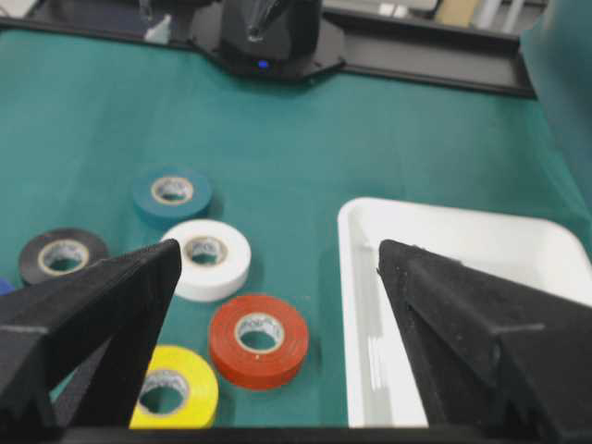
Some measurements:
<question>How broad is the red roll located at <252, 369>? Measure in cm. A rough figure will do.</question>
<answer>about 7 cm</answer>
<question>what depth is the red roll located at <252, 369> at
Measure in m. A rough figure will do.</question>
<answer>about 0.41 m</answer>
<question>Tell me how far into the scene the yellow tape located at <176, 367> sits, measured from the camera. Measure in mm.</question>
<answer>about 402 mm</answer>
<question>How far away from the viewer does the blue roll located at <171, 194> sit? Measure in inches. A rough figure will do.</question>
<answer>about 21 in</answer>
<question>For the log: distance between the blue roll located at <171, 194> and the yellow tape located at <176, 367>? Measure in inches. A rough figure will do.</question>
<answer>about 7 in</answer>
